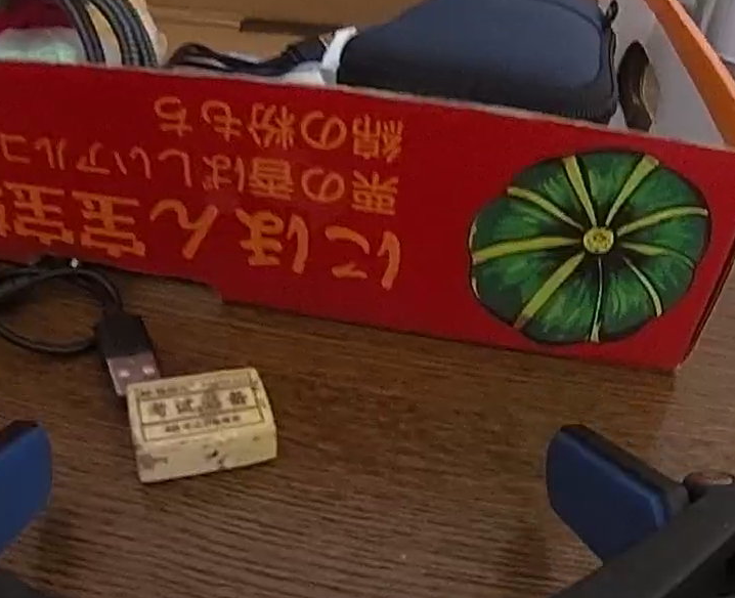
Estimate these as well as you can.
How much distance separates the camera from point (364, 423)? 18.3 cm
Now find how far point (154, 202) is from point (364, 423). 7.8 cm
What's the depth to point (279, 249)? 19.5 cm
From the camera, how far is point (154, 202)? 19.0 cm
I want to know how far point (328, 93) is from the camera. 16.3 cm
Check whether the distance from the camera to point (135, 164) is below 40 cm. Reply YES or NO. YES
